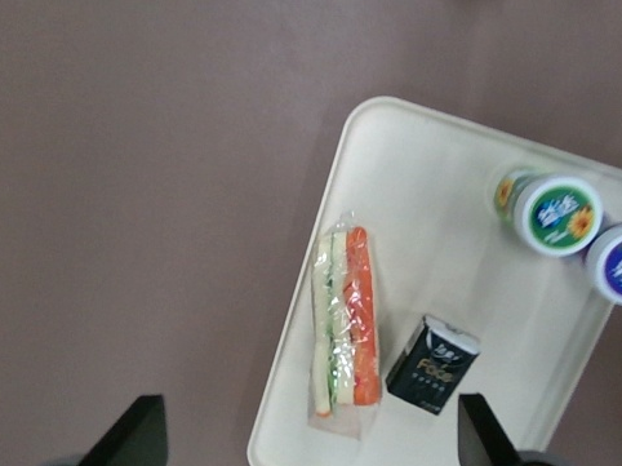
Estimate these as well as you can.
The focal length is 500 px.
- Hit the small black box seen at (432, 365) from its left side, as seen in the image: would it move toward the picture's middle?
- no
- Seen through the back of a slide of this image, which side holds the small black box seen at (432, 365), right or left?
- left
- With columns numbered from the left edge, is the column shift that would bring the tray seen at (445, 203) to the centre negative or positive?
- negative
